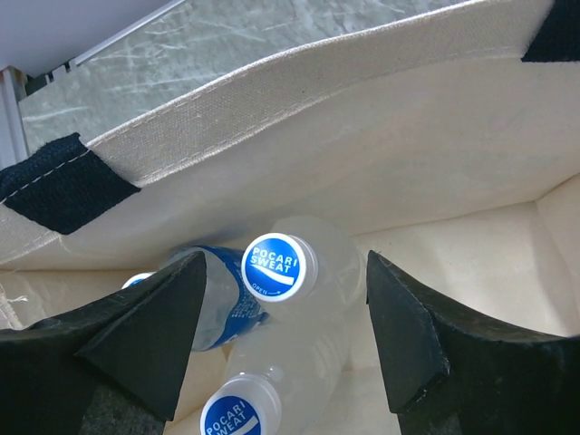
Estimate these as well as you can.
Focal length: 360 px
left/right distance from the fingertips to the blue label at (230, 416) Roughly 2.2 centimeters left for the blue label at (230, 416).
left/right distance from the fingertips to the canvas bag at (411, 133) Roughly 5.9 centimeters right for the canvas bag at (411, 133).
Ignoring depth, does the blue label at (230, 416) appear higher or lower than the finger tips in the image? In the image, the blue label at (230, 416) appears lower than the finger tips.
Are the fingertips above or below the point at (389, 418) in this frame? In the frame, the fingertips are above the point at (389, 418).
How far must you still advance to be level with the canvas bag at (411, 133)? The canvas bag at (411, 133) is 5.6 centimeters ahead.
